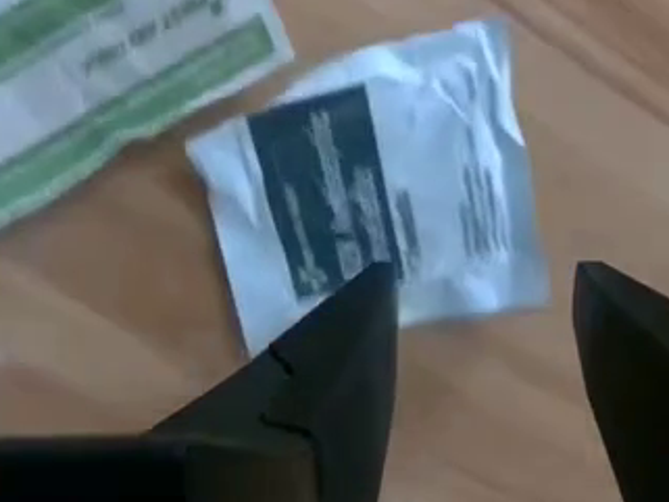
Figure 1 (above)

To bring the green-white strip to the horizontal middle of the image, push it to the right.
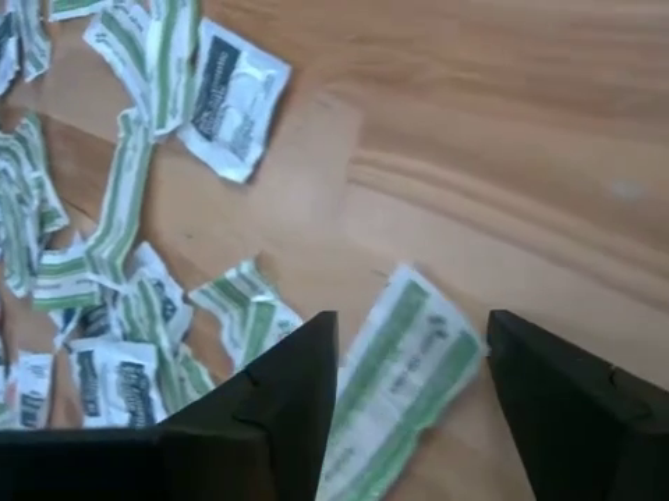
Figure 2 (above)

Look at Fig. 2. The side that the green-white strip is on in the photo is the left.
